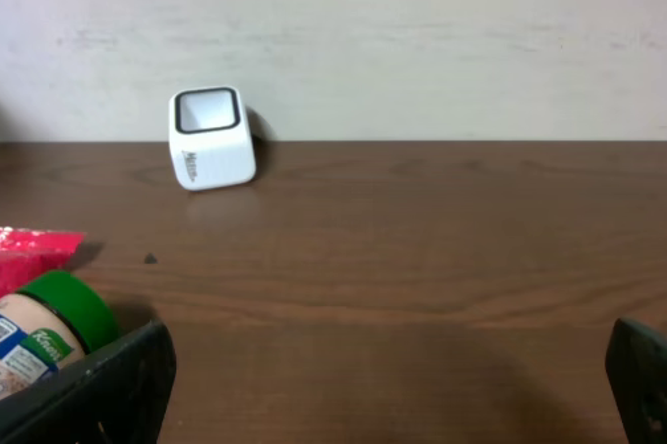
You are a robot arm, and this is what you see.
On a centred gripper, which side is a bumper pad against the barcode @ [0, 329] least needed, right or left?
right
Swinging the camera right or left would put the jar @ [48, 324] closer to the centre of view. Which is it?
left
